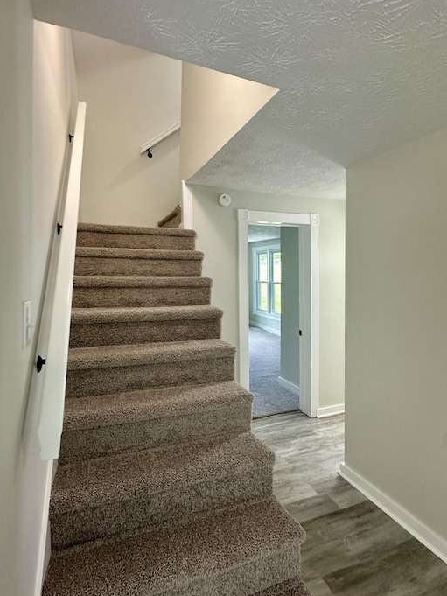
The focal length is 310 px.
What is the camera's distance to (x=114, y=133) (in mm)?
3198

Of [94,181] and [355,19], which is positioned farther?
[94,181]

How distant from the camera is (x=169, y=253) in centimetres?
227

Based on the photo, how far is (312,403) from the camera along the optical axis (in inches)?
125

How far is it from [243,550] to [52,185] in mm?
1650

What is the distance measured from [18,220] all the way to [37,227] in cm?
30

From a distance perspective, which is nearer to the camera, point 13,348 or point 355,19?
point 13,348

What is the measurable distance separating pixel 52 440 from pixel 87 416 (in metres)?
0.55

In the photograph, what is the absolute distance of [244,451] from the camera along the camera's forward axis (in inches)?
55.8

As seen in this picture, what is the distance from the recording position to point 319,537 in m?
1.76

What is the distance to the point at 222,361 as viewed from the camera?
5.67ft

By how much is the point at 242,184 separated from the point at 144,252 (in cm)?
101

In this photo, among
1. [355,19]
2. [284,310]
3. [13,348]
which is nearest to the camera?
[13,348]

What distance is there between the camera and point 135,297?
1.97 metres

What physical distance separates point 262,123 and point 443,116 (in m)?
0.83

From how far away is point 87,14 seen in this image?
0.85 metres

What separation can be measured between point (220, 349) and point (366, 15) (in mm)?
1440

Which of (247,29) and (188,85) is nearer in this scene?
(247,29)

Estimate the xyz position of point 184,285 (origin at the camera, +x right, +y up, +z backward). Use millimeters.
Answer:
(-279, 94, -2128)

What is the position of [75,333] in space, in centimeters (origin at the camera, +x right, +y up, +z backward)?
(-80, -18, -163)

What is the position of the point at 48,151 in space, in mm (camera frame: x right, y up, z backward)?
(-731, 612, -1216)

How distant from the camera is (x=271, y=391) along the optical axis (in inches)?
155

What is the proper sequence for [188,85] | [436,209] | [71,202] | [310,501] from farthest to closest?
[188,85] → [310,501] → [436,209] → [71,202]
